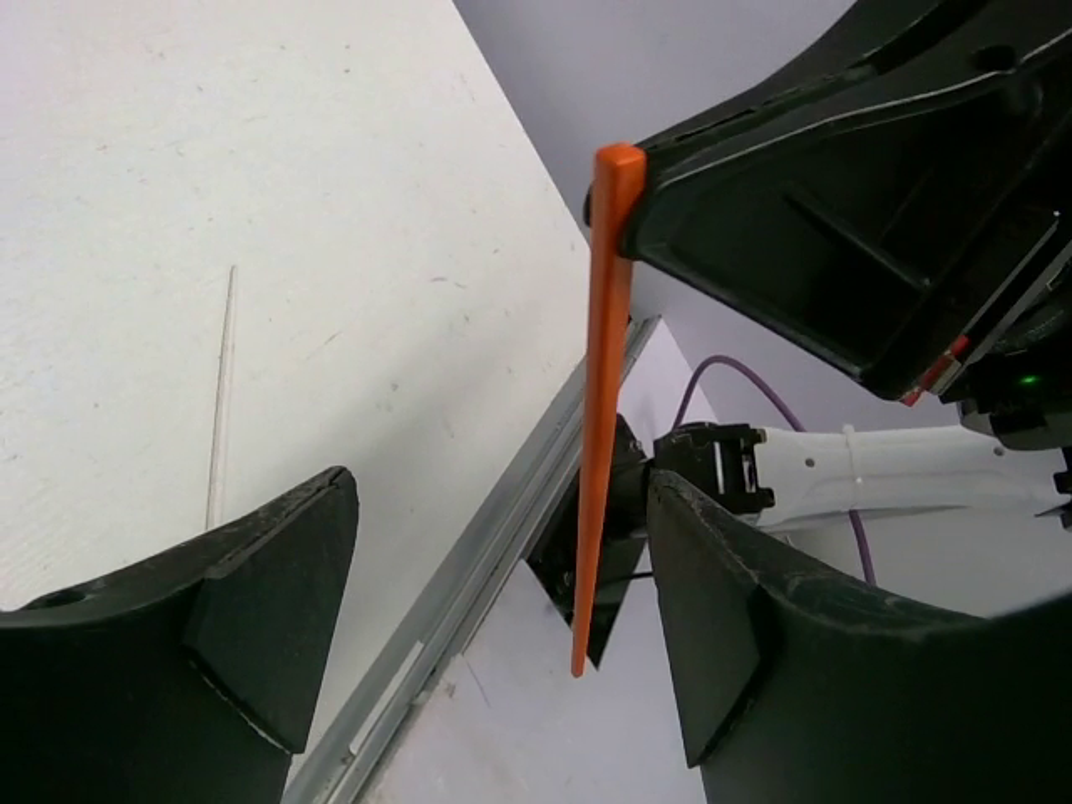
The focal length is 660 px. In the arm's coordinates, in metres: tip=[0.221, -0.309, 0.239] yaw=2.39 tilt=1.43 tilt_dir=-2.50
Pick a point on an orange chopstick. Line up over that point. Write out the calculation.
Orange chopstick: at (620, 163)
Spot straight below the gripper: (109, 593)
Offset right in the picture ≈ -0.037 m (as if seen from straight overhead; perspective puts the point's pixel right of the landing spot)
Offset up in the picture ≈ 0.030 m
Picture right, in the arm's axes = (cos(yaw), sin(yaw)) = (cos(2.39), sin(2.39)) = (-0.731, 0.683)
Picture up, in the arm's axes = (-sin(yaw), cos(yaw)) = (-0.683, -0.731)
Move = offset right * picture right + offset up * picture up = -0.037 * (-0.731, 0.683) + 0.030 * (-0.683, -0.731) = (0.007, -0.047) m
Goal = tip + move = (0.221, -0.309) + (0.007, -0.047) = (0.228, -0.356) m
Length of the move = sqrt(0.007^2 + (-0.047)^2) = 0.048 m
Lined up to begin with (within 0.02 m)? 0.048 >= 0.02, so no
